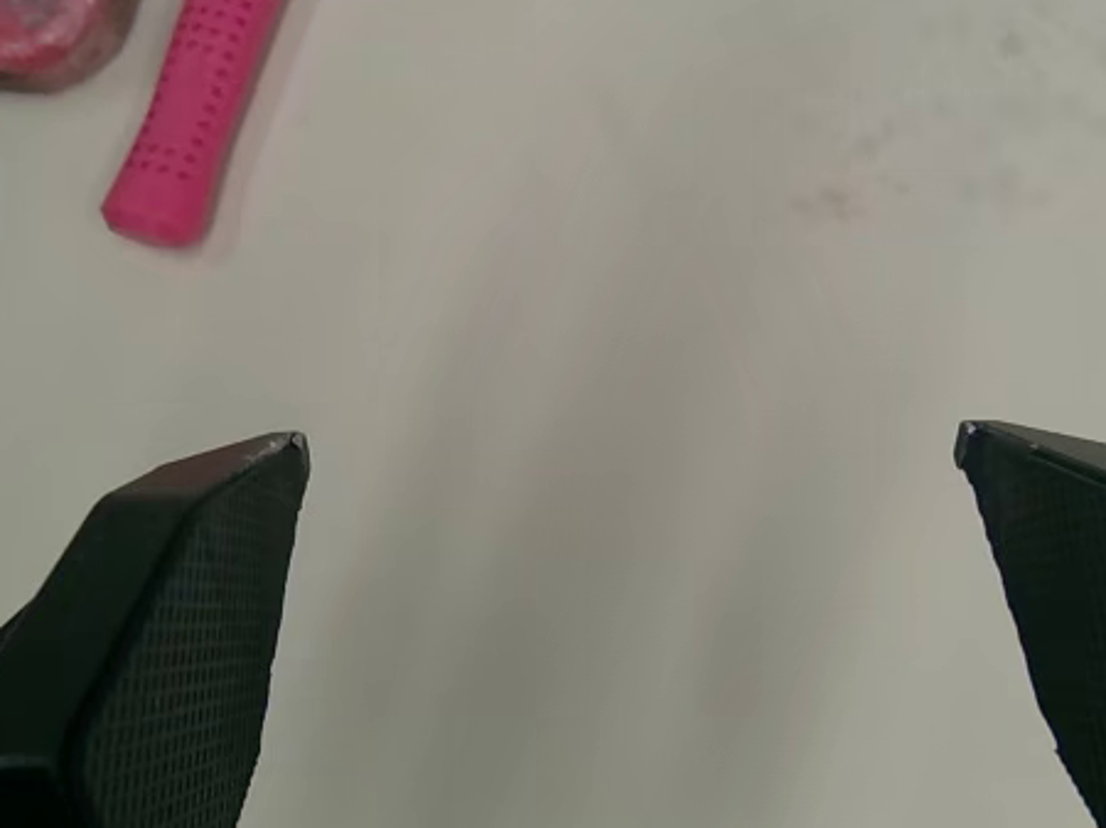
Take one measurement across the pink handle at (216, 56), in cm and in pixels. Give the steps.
True size ≈ 2.1 cm
Edge pixels: (173, 40), (256, 72)
Size in pixels = √((256 - 173)² + (72 - 40)²) = 89 px
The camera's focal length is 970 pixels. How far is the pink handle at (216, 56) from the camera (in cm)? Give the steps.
Depth = focal length · true size / size in pixels = 970 · 2.1 / 89 = 22.9 cm
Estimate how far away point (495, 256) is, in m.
0.243
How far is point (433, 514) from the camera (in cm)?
22.8
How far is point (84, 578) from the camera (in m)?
0.065
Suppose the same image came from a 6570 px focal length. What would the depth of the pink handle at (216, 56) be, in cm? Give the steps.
Depth = focal length · true size / size in pixels = 6570 · 2.1 / 89 = 155.0 cm
